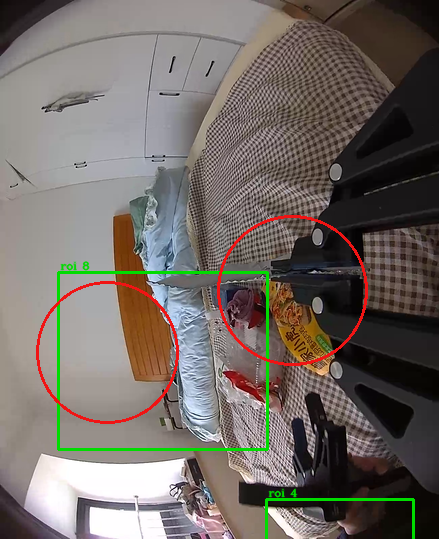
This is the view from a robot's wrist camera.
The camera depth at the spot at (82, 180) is six feet.
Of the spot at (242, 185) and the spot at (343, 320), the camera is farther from the spot at (242, 185).
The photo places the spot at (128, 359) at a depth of six feet.
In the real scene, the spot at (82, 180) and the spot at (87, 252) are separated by three feet, point to point.
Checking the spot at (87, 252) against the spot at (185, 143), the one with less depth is the spot at (185, 143).
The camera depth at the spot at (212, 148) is two feet.
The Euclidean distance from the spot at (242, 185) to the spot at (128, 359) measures seven feet.
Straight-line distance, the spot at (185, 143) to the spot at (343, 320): six feet.
